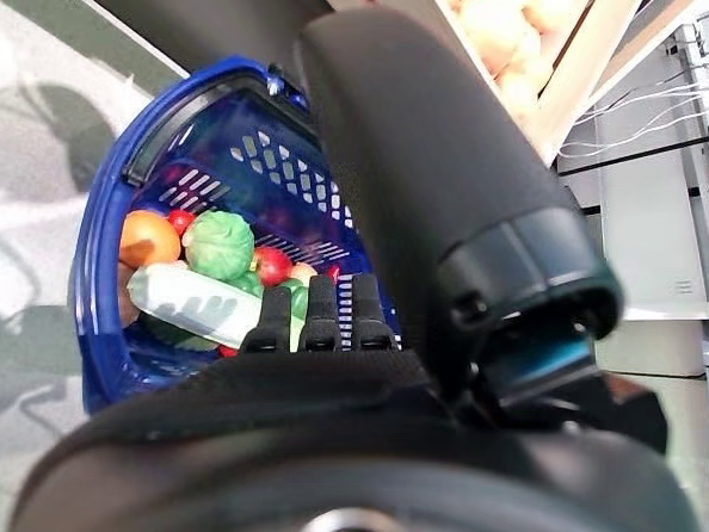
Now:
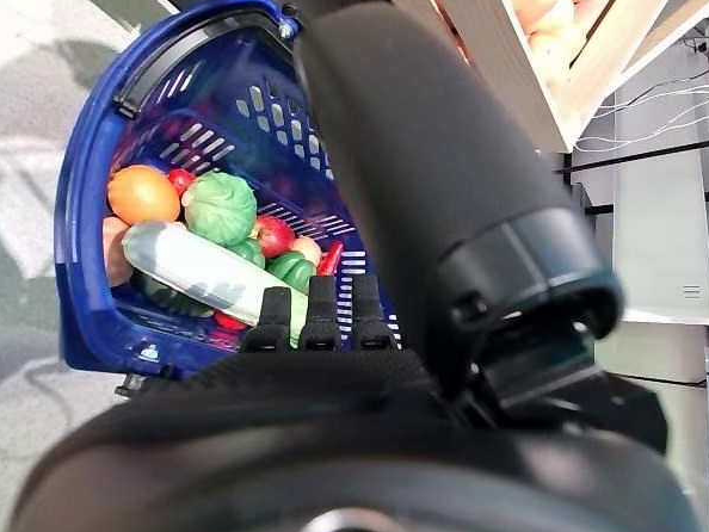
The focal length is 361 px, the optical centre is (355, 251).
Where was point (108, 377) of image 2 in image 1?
hidden
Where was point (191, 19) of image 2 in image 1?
[189, 90]
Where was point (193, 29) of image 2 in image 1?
[191, 98]
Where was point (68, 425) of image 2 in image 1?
hidden
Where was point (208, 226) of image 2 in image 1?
[208, 263]
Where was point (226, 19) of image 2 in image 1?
[219, 86]
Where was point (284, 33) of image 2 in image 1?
[272, 91]
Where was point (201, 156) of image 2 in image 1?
[198, 197]
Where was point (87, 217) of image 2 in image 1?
[105, 282]
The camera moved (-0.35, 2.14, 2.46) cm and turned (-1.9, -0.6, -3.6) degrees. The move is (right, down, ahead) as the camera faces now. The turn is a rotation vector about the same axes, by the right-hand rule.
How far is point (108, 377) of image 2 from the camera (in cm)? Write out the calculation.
Same point in image 1: hidden, so can't triangulate
Estimated depth ≈ 38.8 cm
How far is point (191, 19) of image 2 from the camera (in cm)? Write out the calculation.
Same point in image 1: (189, 90)
Lens distortion: small
Corrected for the turn = (189, 90) rotated by (1.9, 0.6, 3.6) degrees = (202, 66)
Shift in y = 66 - 19 = 47 px
Pixels from centre = 66 - 251 = -185 px
Depth = (focal length · move down - pixels from centre · move ahead) / shift = (361 · 2.14 - (-185) · 2.46) / 47 = (772.54 - (-455.1)) / 47 = 1227.64 / 47 = 26.1 cm
